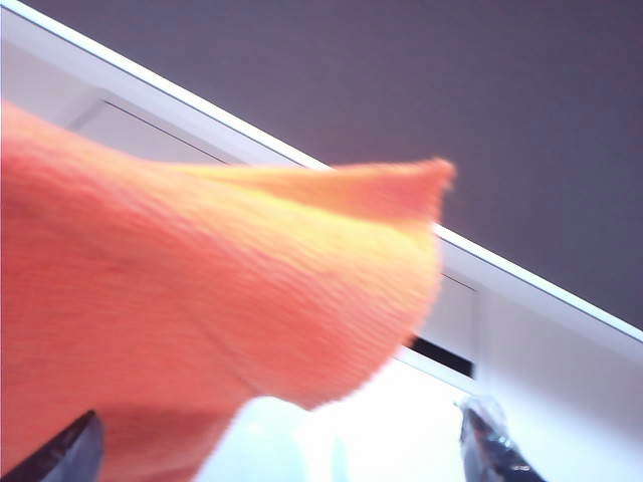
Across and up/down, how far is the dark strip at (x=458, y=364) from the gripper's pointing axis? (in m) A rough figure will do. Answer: 0.11 meters right, then 0.21 meters down
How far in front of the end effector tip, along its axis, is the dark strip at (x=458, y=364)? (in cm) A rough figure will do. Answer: About 21 centimeters
